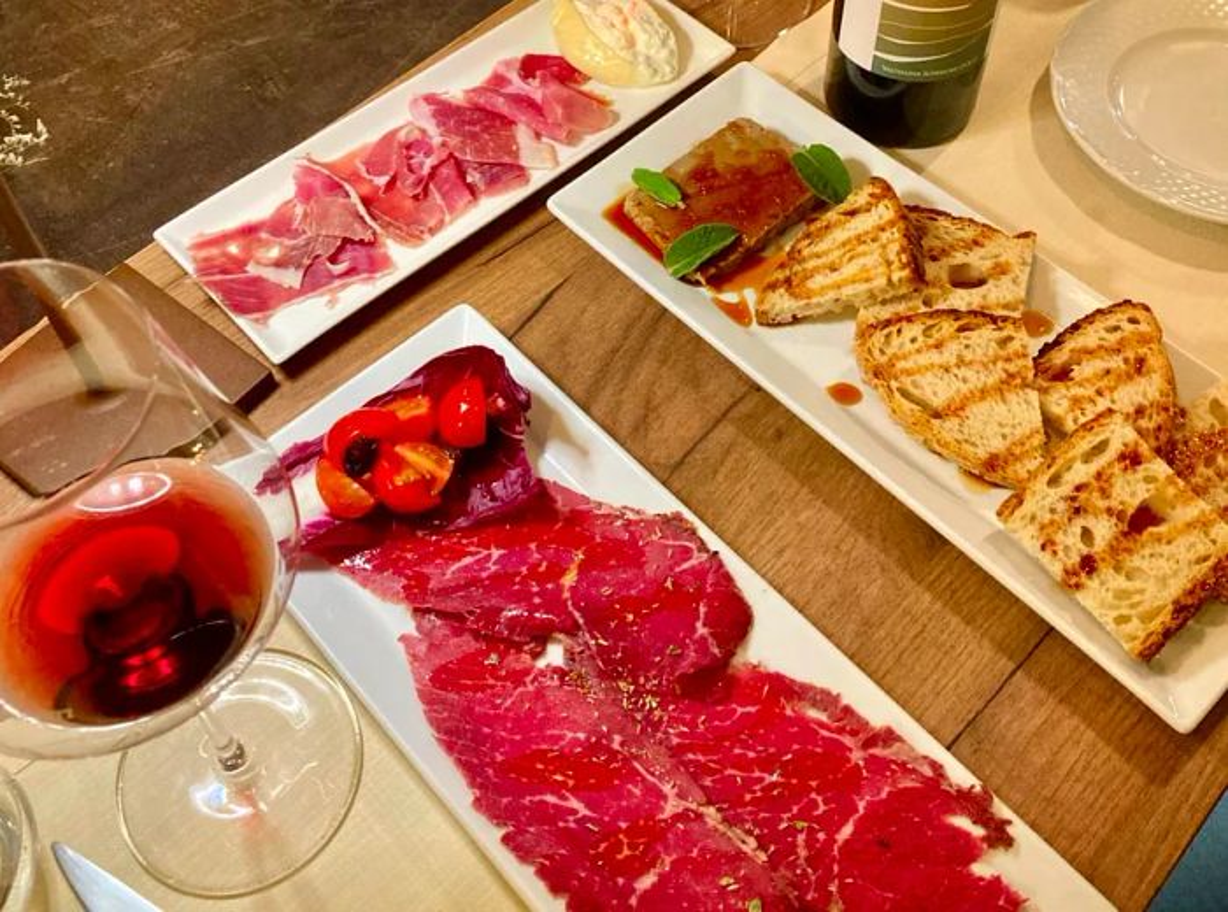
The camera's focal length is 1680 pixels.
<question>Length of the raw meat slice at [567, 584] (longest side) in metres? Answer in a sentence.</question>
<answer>End to end, the raw meat slice at [567, 584] spans about 0.157 meters.</answer>
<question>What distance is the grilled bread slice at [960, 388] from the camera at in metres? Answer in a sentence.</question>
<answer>From the lens, the grilled bread slice at [960, 388] is about 0.620 meters away.</answer>
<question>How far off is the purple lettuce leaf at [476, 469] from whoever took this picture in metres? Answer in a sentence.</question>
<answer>The purple lettuce leaf at [476, 469] sits 0.615 meters from the camera.</answer>
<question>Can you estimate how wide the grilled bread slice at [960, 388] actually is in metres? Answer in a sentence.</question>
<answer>The physical width of the grilled bread slice at [960, 388] comes out to 0.058 meters.</answer>
